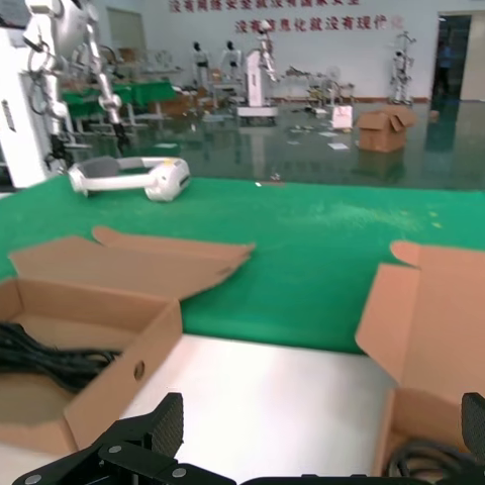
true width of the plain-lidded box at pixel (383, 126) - 56 centimeters
